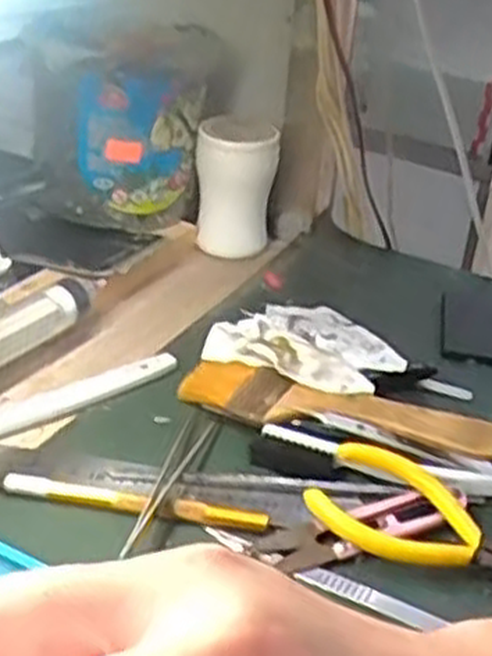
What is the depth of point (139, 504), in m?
0.40
